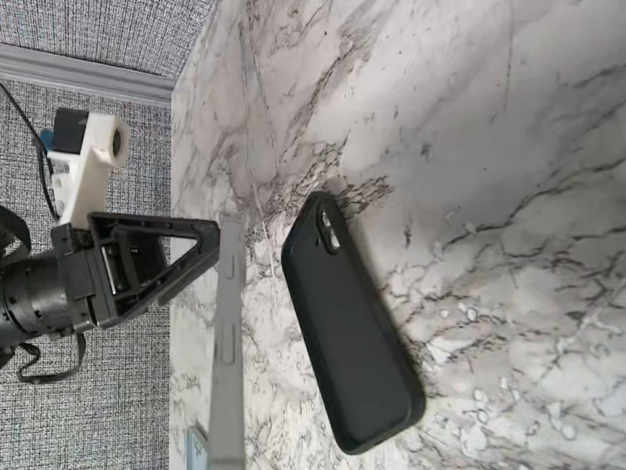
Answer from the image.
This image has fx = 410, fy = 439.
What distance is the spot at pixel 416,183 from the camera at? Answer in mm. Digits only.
232
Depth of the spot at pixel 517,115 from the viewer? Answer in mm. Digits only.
190
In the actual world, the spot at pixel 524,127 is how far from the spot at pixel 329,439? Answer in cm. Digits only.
20.4
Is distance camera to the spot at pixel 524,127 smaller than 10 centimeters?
nope
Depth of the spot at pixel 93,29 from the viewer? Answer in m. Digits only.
0.635
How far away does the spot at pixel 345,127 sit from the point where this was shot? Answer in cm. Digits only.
28.9
